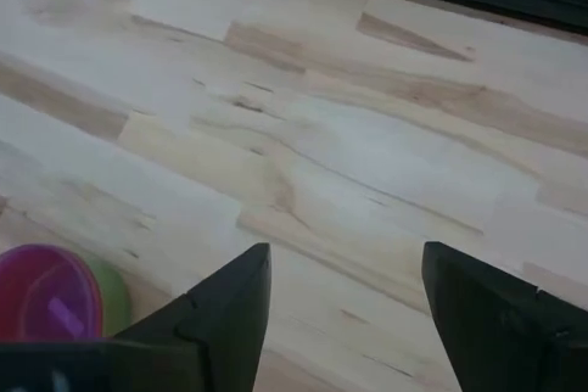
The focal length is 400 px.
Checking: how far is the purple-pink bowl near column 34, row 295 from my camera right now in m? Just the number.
0.331
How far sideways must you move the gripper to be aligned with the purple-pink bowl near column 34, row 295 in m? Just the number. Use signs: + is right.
-0.243
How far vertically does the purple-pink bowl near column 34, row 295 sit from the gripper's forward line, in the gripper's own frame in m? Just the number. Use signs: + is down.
0.145
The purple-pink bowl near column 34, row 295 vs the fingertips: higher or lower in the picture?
lower
